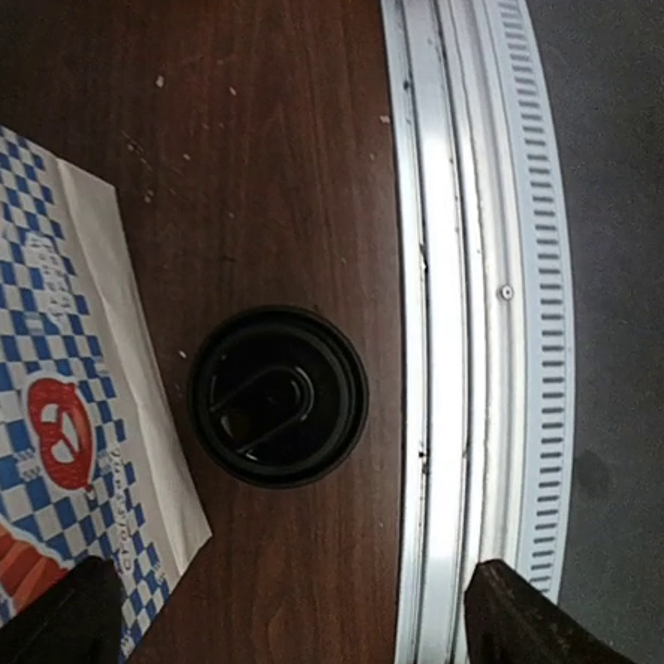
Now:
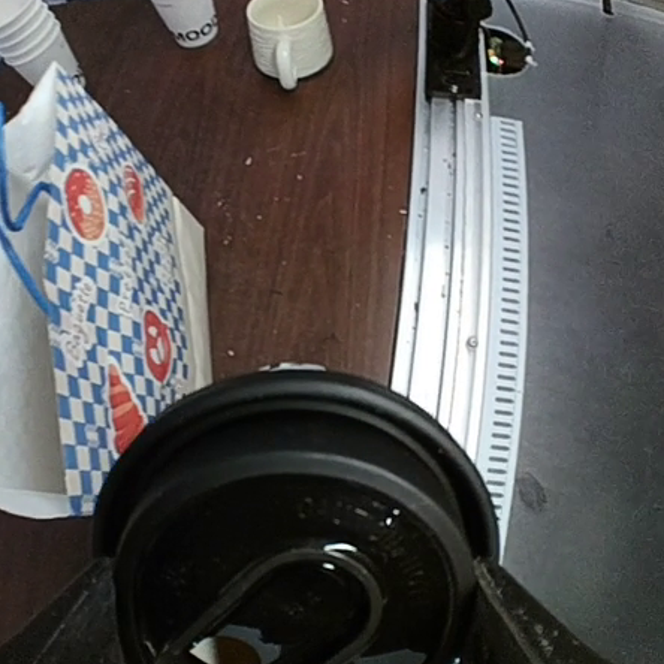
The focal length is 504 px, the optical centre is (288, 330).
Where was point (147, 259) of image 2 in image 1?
[16, 292]
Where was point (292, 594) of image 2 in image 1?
moved
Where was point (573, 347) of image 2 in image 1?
[628, 281]
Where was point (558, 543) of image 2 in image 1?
[625, 524]
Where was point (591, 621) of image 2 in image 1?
[661, 598]
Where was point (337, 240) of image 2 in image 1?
[299, 170]
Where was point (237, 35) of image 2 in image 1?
out of view
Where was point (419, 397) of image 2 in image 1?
[445, 375]
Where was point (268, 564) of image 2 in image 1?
moved
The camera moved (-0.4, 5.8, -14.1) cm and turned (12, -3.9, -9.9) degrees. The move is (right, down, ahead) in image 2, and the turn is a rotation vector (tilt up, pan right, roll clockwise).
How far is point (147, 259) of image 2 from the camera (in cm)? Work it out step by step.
In image 1: (16, 292)
Lens distortion: too large to triangulate
Estimated depth ≈ 34.9 cm
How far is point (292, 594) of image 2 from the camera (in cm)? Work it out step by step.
In image 1: it moved, so can't triangulate
Estimated depth ≈ 8.3 cm
